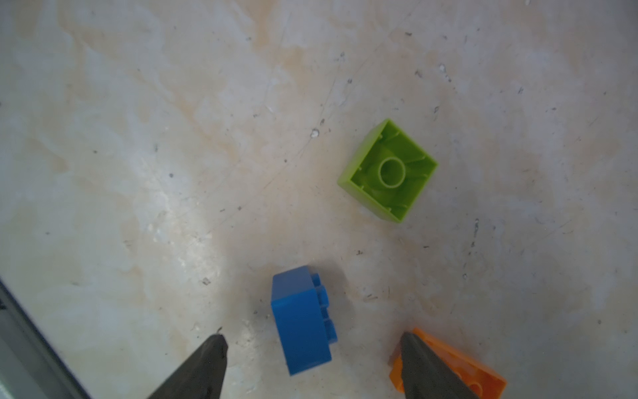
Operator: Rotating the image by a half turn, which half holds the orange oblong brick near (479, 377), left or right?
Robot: left
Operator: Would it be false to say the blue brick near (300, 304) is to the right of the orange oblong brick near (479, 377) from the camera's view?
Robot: yes
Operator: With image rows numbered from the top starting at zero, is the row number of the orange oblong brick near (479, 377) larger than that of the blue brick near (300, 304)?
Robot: yes
